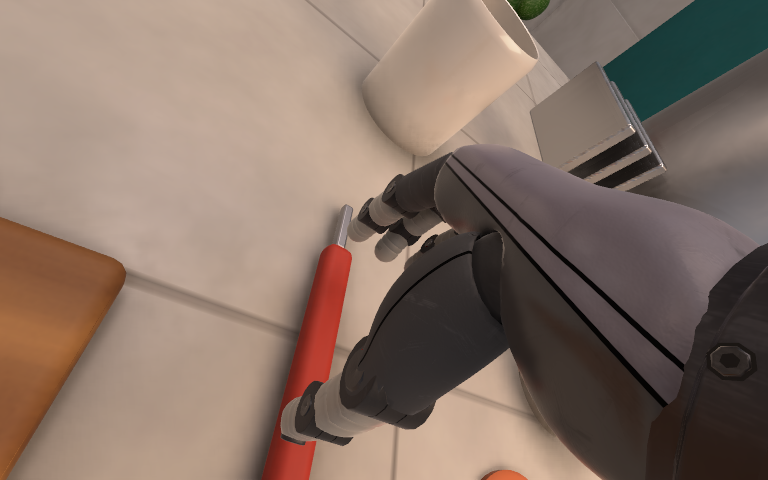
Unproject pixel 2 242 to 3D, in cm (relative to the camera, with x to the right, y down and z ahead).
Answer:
(-14.0, 0.1, 13.1)

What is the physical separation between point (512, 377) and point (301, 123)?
0.290m

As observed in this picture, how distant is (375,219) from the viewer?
179 millimetres

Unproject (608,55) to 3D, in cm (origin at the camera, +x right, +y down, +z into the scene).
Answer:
(190.7, -156.8, 303.6)

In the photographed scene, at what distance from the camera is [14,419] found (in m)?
0.115

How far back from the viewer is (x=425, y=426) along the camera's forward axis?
242 mm

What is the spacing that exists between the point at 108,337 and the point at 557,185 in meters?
0.185

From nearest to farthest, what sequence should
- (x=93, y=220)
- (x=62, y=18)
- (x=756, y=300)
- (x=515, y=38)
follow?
(x=756, y=300) → (x=93, y=220) → (x=62, y=18) → (x=515, y=38)

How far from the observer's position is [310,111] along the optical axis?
308 millimetres

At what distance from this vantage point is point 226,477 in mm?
161

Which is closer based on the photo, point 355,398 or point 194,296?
point 355,398

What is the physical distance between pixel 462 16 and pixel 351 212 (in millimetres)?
180

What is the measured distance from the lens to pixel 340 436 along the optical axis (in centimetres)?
11.4

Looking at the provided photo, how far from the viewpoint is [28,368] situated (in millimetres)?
122

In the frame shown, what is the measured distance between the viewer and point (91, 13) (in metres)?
0.218

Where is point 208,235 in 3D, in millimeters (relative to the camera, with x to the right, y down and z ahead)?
(-100, -3, 204)

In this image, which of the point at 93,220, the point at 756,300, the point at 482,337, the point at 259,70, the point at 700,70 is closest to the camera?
the point at 756,300

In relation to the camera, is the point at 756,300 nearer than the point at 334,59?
Yes

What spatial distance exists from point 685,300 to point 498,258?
3.3 cm

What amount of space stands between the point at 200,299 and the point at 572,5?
483.0cm

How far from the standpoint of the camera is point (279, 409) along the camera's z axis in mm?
185

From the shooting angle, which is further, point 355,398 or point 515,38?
point 515,38

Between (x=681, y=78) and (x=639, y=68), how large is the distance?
1.247 ft
